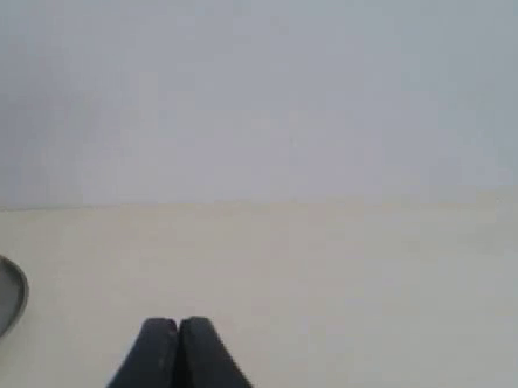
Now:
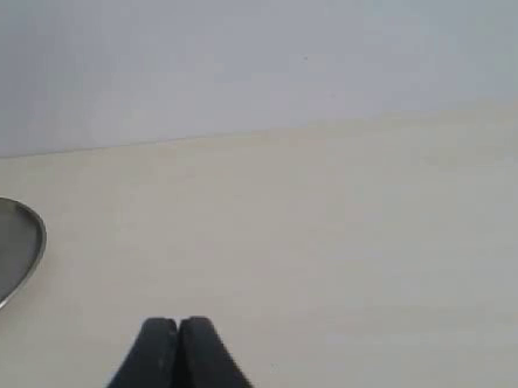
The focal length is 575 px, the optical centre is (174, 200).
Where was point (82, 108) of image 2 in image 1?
[73, 167]
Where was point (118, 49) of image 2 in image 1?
[113, 114]
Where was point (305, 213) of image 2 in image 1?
[285, 283]
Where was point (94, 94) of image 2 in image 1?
[86, 154]
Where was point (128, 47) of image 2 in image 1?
[122, 112]
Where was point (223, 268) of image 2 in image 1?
hidden
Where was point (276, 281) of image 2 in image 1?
[255, 349]
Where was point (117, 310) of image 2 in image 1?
[95, 370]
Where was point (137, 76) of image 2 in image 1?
[129, 140]
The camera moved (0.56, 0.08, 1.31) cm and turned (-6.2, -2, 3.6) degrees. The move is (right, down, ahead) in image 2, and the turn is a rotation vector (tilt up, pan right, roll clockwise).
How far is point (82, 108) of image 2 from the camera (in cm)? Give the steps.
Same point in image 1: (73, 167)
Lens distortion: small
With the camera's turn undone = (73, 167) rotated by (6.2, 2, -3.6) degrees = (89, 110)
Parallax in x = 89 - 82 = 7 px, too small to triangulate
Estimated depth ≈ 68.3 cm
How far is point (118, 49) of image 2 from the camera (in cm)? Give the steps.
Same point in image 1: (113, 114)
Lens distortion: small
With the camera's turn undone = (113, 114) rotated by (6.2, 2, -3.6) degrees = (125, 53)
Parallax in x = 125 - 118 = 7 px, too small to triangulate
Estimated depth ≈ 64.4 cm
